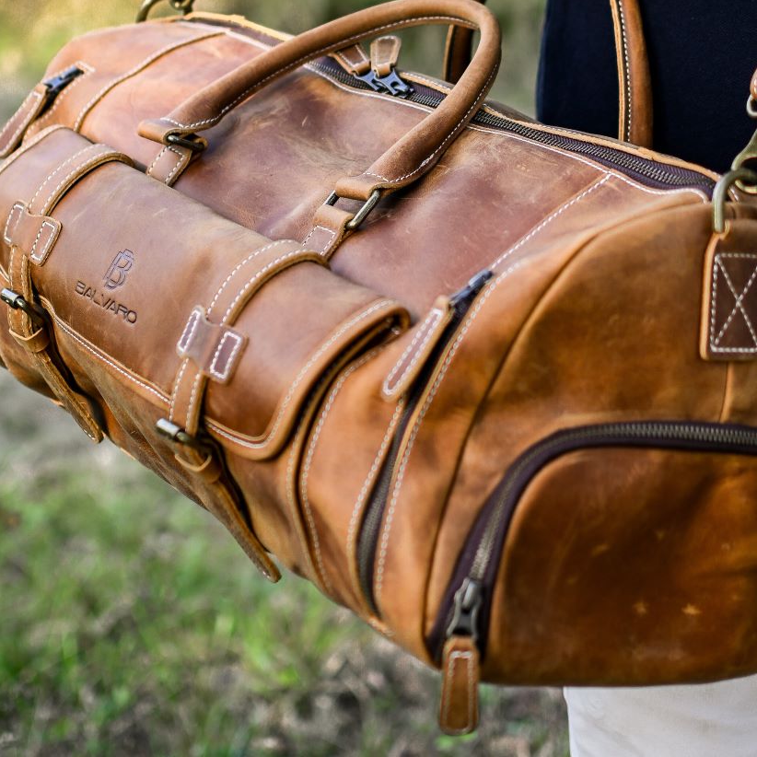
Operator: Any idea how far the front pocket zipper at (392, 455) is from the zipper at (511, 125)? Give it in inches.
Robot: 7.5 in
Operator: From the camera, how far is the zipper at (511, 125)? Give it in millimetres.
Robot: 876 mm
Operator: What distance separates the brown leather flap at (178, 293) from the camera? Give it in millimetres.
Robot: 860 mm
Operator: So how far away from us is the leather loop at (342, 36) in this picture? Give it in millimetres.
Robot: 941 mm
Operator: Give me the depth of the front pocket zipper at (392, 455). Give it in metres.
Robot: 0.777 m
